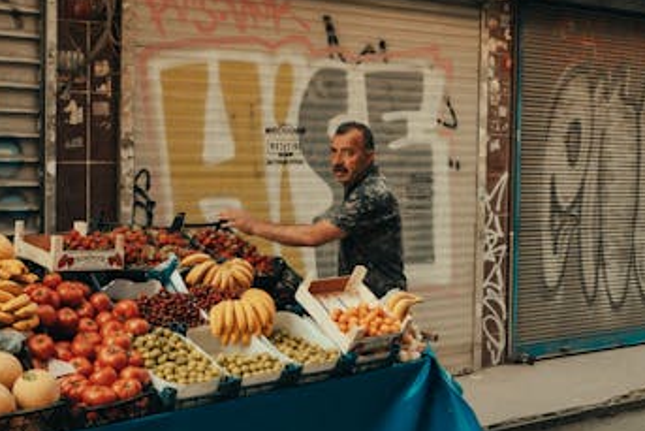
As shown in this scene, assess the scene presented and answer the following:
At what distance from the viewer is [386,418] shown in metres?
5.85

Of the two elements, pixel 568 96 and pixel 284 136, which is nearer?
pixel 284 136

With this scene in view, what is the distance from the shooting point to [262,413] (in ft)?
17.1

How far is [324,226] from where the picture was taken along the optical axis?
6.53 m

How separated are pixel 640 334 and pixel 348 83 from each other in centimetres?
493

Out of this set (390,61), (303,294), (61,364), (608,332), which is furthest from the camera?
(608,332)

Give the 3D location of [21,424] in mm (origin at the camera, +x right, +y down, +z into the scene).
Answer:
(-1145, 794, 4491)

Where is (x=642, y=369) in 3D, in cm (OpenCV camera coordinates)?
(300, 145, 1123)

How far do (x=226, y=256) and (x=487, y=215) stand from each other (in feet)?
16.8

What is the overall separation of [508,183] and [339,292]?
18.1 feet

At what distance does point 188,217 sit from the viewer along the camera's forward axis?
8.75 metres

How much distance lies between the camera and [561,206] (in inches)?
470

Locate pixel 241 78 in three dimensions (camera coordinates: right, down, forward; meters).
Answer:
(-0.62, -1.05, 9.15)

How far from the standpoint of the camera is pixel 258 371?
5.29m

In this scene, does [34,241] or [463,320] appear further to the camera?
[463,320]

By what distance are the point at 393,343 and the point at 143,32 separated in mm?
3618

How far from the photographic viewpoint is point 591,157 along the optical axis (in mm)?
12250

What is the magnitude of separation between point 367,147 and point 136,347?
2016mm

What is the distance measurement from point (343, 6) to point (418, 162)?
1584 mm

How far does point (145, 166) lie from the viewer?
27.9ft

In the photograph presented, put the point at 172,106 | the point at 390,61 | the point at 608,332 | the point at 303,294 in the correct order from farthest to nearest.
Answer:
the point at 608,332 > the point at 390,61 > the point at 172,106 > the point at 303,294

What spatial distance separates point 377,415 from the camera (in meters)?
5.80

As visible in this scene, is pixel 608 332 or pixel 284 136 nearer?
pixel 284 136
